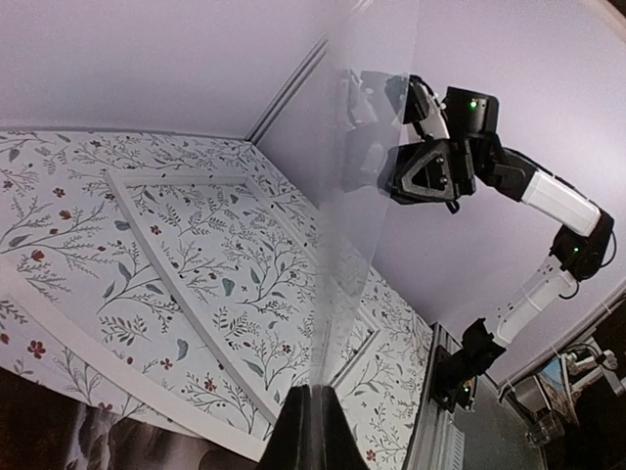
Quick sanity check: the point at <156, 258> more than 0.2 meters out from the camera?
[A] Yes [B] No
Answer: A
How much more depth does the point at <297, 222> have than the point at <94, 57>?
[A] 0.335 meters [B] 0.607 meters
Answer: A
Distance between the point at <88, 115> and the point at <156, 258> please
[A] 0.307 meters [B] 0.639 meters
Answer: A
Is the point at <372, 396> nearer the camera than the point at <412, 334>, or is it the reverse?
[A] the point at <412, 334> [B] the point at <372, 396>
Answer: B
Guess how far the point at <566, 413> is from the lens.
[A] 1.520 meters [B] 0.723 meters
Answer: B
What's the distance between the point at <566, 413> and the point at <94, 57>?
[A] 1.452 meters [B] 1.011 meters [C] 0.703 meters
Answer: A
